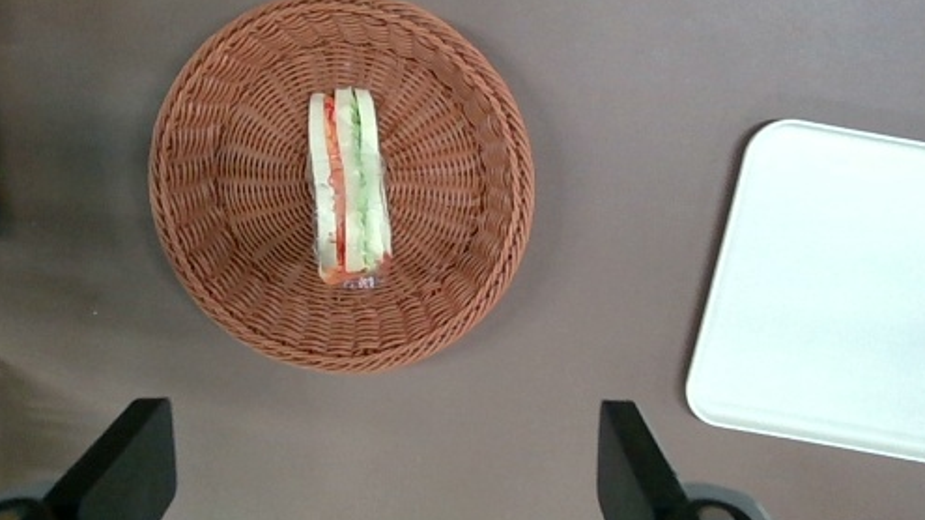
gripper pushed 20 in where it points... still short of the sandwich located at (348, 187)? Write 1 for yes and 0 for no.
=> 0
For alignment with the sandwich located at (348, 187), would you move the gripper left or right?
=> With respect to the fingers, the sandwich located at (348, 187) is located on the left.
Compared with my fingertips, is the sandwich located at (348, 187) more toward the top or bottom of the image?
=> The sandwich located at (348, 187) is closer to the top edge than the fingertips.
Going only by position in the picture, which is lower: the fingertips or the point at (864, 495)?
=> In the picture, the point at (864, 495) appears lower than the fingertips.
